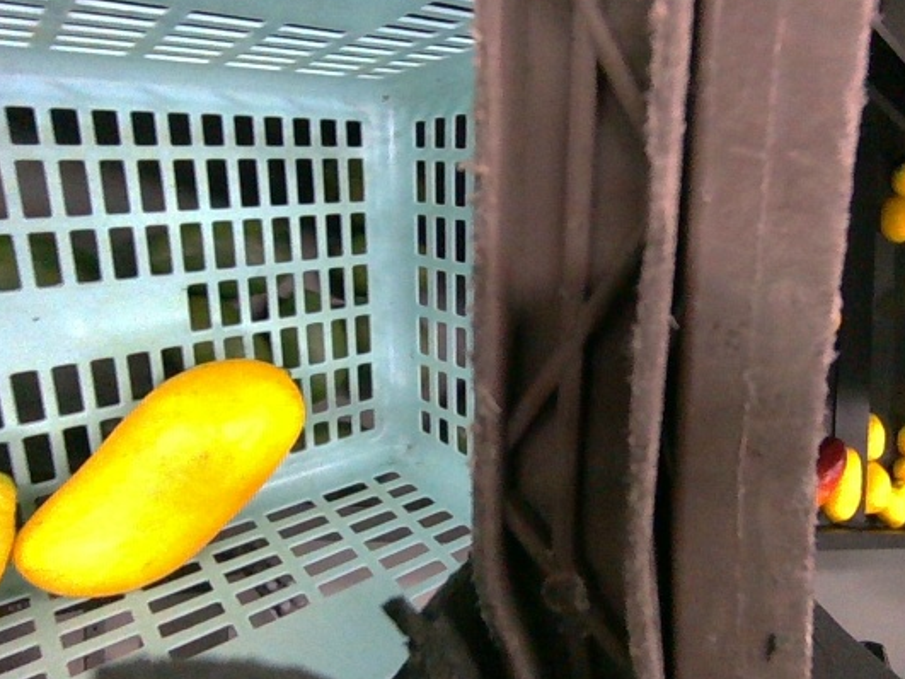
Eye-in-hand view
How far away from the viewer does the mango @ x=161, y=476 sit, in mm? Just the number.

257

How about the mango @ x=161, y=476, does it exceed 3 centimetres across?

yes

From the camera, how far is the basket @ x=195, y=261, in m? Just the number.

0.299

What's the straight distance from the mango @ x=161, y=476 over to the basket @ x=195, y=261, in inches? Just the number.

3.8

